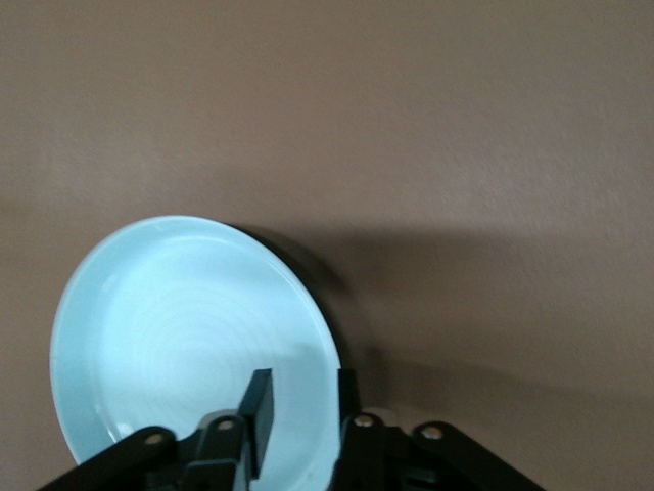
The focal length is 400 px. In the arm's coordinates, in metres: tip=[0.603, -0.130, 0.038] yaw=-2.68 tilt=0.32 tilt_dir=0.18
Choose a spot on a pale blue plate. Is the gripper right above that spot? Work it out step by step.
Pale blue plate: at (180, 306)
Where the gripper would land: (331, 361)
Gap right in the image ≈ -0.094 m
Gap up in the image ≈ 0.024 m
Image right, in the arm's axes = (cos(yaw), sin(yaw)) = (cos(-2.68), sin(-2.68)) = (-0.895, -0.445)
Image up, in the arm's axes = (-sin(yaw), cos(yaw)) = (0.445, -0.895)
Move = gap right × image right + gap up × image up = -0.094 × (-0.895, -0.445) + 0.024 × (0.445, -0.895) = (0.095, 0.020) m
New position = tip + move = (0.603, -0.130) + (0.095, 0.020) = (0.698, -0.110) m
Length of the move = √(0.095² + 0.020²) = 0.097 m
Lined up (within 0.02 m)? 0.097 ≥ 0.02, so no
